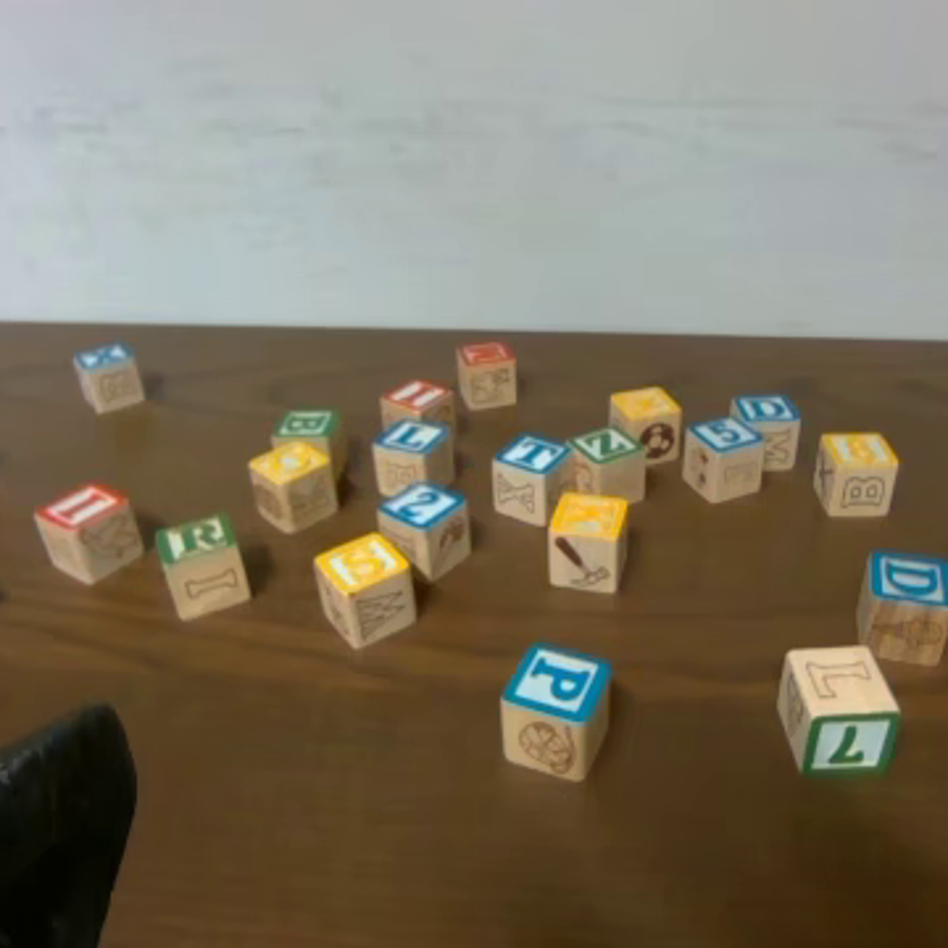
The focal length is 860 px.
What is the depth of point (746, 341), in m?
0.606
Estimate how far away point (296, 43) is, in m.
0.538
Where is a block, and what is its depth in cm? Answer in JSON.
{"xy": [554, 701], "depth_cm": 28.4}
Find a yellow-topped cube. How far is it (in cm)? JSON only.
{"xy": [591, 517], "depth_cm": 37.0}
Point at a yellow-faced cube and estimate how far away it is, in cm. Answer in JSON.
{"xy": [362, 570], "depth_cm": 34.4}
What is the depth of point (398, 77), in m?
0.544
